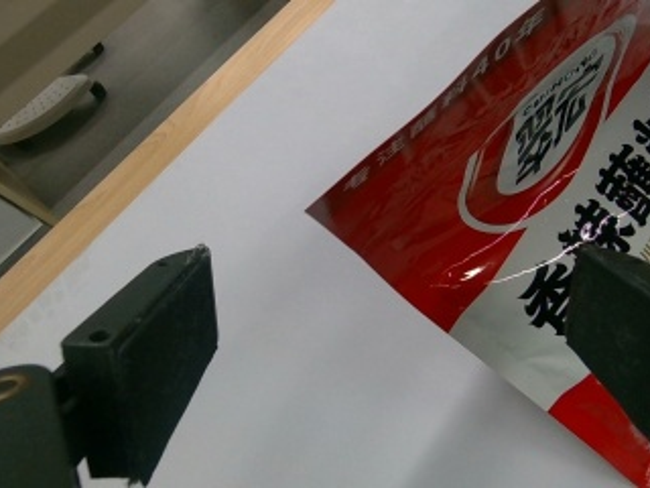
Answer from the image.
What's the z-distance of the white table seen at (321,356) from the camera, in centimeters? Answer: Around 25.9 centimeters.
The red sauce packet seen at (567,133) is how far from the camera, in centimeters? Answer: Maybe 16.1 centimeters.
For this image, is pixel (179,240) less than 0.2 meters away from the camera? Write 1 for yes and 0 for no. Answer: 0
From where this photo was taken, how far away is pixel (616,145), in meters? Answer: Looks like 0.171 meters.
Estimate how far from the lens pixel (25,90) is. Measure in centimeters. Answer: It's about 118.5 centimeters away.
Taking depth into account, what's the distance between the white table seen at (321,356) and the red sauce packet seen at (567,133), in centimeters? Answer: It's about 17.3 centimeters.
